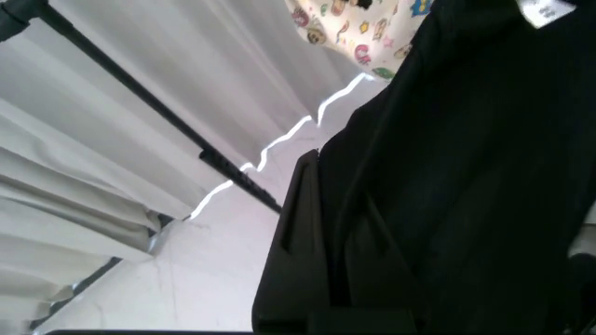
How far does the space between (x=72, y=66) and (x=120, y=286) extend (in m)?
1.251

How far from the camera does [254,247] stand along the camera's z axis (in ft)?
4.624

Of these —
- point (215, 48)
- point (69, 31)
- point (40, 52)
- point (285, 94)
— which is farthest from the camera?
point (285, 94)

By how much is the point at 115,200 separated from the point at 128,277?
0.510 metres

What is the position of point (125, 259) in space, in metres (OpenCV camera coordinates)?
(-0.958, 0.488, 1.663)

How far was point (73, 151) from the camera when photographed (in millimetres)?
1235

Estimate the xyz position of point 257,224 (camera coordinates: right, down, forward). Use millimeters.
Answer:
(-190, 258, 1461)

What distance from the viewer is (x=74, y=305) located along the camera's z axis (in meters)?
1.847

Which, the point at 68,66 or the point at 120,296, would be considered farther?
the point at 120,296

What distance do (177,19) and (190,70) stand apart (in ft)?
0.680

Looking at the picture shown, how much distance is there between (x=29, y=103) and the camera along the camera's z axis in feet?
3.556

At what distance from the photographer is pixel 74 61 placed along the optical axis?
107.4cm

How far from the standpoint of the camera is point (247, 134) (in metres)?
1.597

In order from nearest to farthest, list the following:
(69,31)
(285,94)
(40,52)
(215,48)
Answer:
(69,31) → (40,52) → (215,48) → (285,94)

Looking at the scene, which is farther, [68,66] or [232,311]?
[232,311]

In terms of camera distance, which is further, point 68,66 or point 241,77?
point 241,77

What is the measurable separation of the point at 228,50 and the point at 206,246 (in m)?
0.963

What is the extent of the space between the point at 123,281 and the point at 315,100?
1517 millimetres

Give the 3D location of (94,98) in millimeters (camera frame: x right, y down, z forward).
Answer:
(-805, -294, 1177)

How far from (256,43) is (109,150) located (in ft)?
2.660

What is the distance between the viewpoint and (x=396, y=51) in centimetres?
58.9

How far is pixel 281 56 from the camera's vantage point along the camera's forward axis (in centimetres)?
139.7

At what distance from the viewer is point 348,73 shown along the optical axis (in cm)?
161.0
